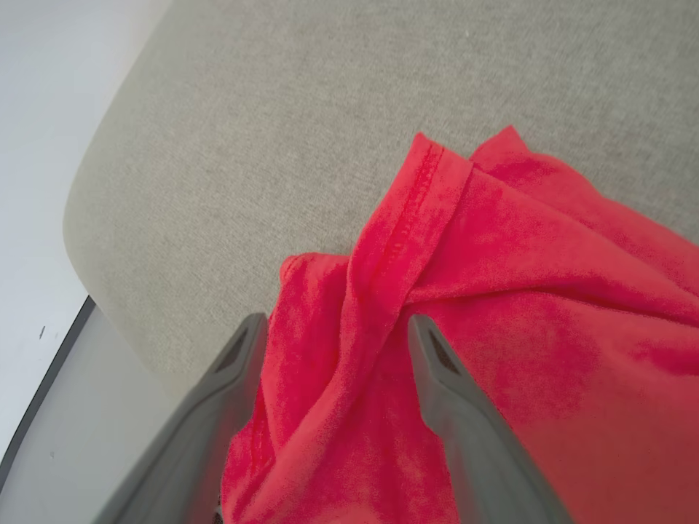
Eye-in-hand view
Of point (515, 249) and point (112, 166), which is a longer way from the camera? Point (112, 166) is the farther one.
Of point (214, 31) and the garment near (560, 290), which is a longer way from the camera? Point (214, 31) is the farther one.
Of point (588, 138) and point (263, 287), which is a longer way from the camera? Point (263, 287) is the farther one.
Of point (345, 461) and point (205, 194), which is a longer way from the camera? Point (205, 194) is the farther one.
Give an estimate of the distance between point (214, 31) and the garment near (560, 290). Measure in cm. Just about 34.8 cm.
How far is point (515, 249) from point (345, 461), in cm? Straight line: 11.0 cm.
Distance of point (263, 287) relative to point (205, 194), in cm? Approximately 9.6 cm.
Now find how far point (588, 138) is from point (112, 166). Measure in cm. Around 38.2 cm, point to point.
